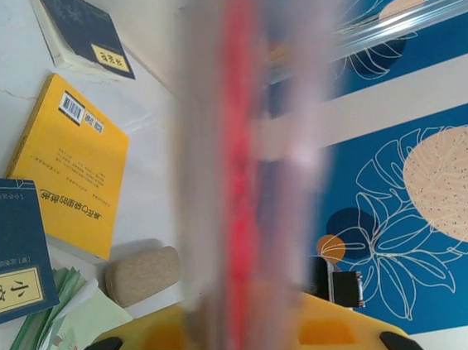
Question: If someone slid the yellow book near column 72, row 149 farther out on the gripper's same side, would it move right or left as seen by the camera?
Answer: left

Question: If the gripper moves left in the camera's view, relative to the green notebook is it heading away from it or toward it?
Answer: toward it

Question: Camera's-eye view: which sideways move, left or right, would carry the gripper clear of the yellow book near column 72, row 149?
Answer: right

